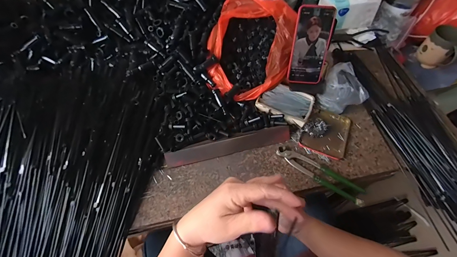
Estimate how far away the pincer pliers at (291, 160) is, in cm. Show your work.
Opposite edges: (276, 149), (363, 201)
True size across the view: about 21.7 cm
Apparent size = sqrt((363 - 276)^2 + (201 - 149)^2) = 101 px
Focal length: about 230 px
Distance from the camera = focal length * true size / apparent size = 230 * 21.7 / 101 = 49.4 cm
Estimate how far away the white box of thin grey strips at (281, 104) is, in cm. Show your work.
Opposite edges: (262, 94), (310, 114)
True size across the view: about 12.8 cm
Apparent size = sqrt((310 - 262)^2 + (114 - 94)^2) = 52 px
Distance from the camera = focal length * true size / apparent size = 230 * 12.8 / 52 = 56.6 cm
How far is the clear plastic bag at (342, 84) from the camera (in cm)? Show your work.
Opposite edges: (317, 101), (357, 78)
True size across the view: about 11.6 cm
Apparent size = sqrt((357 - 317)^2 + (101 - 78)^2) = 46 px
Distance from the camera = focal length * true size / apparent size = 230 * 11.6 / 46 = 58.0 cm
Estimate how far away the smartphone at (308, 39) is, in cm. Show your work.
Opposite edges: (319, 5), (305, 83)
True size across the view: about 17.9 cm
Apparent size = sqrt((319 - 305)^2 + (83 - 5)^2) = 79 px
Distance from the camera = focal length * true size / apparent size = 230 * 17.9 / 79 = 52.1 cm
